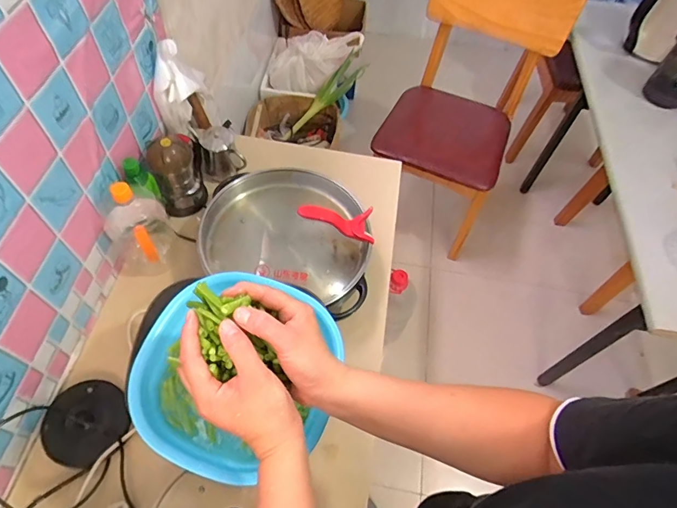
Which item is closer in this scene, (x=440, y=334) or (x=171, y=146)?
(x=171, y=146)

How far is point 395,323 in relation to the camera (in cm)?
163.2

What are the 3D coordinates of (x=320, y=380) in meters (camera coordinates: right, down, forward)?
(-0.016, 0.112, 0.379)

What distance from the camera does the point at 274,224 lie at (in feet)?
3.33

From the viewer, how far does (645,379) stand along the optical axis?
1.78 meters

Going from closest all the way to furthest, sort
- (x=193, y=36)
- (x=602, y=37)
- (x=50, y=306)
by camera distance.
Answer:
(x=50, y=306), (x=193, y=36), (x=602, y=37)

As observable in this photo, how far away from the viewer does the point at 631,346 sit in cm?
172.5

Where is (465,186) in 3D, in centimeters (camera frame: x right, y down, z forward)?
(45.2, -24.2, 157.2)

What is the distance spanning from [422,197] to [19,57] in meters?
1.58

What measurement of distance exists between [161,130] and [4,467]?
0.78m

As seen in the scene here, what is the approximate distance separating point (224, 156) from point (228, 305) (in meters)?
0.81

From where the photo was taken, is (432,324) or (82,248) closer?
(82,248)

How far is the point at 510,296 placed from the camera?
6.427ft

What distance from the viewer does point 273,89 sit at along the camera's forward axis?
2.08 metres

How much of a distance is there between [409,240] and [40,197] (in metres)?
1.60

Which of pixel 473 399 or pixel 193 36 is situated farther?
pixel 193 36

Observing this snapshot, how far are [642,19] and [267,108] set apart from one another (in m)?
1.44

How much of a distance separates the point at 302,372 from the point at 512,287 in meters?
1.75

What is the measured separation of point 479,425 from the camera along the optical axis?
0.39 m

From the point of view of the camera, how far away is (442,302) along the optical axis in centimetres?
199.0

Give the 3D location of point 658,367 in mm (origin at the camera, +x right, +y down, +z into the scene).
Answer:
(1222, 433, 1723)

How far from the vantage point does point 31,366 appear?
0.72 m

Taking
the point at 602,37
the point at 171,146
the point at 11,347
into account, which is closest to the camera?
the point at 11,347
